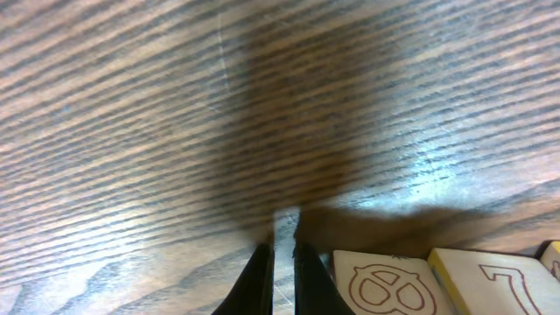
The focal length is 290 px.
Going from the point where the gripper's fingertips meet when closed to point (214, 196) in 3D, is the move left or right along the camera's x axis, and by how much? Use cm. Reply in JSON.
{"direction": "left", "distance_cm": 2.0}

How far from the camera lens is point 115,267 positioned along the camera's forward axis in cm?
10.9

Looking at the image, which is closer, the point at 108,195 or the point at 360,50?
the point at 360,50

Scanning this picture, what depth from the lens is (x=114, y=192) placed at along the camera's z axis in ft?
0.305

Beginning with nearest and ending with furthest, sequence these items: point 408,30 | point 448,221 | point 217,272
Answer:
point 408,30
point 448,221
point 217,272

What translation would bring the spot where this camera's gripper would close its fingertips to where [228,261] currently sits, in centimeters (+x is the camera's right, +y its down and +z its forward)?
(-1.8, 0.3, 0.6)

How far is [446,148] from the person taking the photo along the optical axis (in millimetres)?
75

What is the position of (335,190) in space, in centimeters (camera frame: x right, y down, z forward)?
(1.6, 1.0, 8.3)

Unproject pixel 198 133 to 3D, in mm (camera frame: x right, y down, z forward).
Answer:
(-23, -7, 80)

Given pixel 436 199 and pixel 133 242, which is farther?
pixel 133 242

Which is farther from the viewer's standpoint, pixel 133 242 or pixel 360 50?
pixel 133 242

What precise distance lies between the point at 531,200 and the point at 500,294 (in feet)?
0.090

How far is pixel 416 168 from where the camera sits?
0.078 m

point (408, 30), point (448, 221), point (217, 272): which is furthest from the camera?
point (217, 272)

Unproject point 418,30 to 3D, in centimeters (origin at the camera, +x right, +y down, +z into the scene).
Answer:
(3.1, -2.9, 6.3)

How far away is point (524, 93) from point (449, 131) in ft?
0.058

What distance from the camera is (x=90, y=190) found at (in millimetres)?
94

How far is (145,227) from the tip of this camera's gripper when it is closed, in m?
0.047

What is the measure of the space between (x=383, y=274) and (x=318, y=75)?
0.195 ft

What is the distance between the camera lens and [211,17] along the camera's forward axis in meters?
0.067

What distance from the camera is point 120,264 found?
108 millimetres

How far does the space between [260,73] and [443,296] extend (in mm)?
77

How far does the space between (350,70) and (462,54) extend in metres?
0.025

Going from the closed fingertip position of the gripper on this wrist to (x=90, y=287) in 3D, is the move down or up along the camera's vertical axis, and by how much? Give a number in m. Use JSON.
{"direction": "down", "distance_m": 0.020}

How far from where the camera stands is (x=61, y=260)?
111mm

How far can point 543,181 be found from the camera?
7.5 cm

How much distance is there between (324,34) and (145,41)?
0.044m
